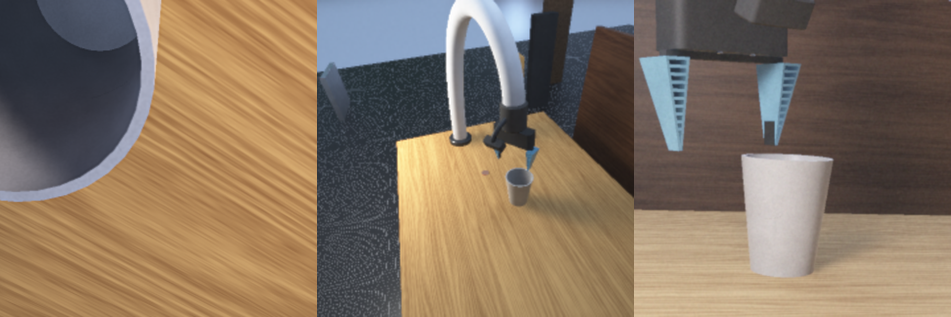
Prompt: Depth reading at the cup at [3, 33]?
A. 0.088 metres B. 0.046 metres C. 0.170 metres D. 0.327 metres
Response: C

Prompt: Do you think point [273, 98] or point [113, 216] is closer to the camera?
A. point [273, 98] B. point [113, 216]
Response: A

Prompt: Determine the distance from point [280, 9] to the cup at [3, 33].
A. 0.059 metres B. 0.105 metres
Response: B

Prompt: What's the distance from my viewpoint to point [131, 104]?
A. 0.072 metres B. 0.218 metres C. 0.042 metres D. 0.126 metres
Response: D

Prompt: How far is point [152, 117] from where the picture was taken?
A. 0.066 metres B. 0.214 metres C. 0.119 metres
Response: B

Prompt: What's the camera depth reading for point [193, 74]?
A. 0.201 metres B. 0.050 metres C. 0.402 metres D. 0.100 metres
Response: A

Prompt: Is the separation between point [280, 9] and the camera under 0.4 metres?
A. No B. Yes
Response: B

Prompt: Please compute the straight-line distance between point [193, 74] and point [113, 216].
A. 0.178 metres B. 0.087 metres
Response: B

